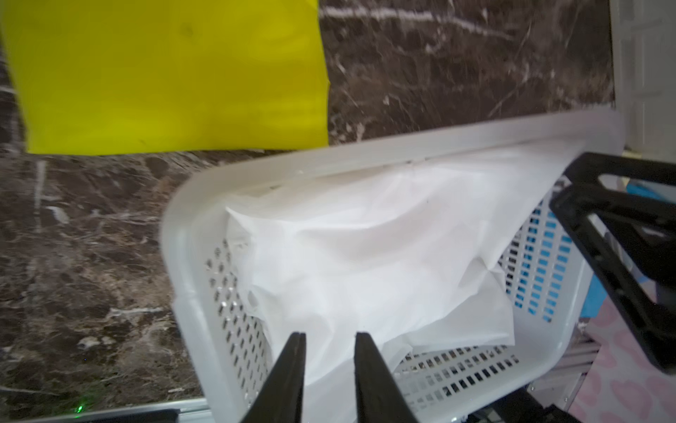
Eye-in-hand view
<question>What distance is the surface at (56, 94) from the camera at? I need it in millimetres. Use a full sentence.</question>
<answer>Seen from the camera, the surface at (56, 94) lies at a depth of 147 millimetres.</answer>
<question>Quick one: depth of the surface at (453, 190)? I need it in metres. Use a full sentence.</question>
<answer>The surface at (453, 190) is at a depth of 0.227 metres.</answer>
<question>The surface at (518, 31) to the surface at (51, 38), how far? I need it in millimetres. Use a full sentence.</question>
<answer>The distance of the surface at (518, 31) from the surface at (51, 38) is about 403 millimetres.</answer>
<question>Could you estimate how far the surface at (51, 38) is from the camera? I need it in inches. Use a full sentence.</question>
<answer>In this image, the depth of the surface at (51, 38) is roughly 5.5 inches.</answer>
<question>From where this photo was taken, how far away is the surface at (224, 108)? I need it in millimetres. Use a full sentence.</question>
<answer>The surface at (224, 108) is at a depth of 168 millimetres.</answer>
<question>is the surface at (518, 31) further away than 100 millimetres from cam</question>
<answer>yes</answer>
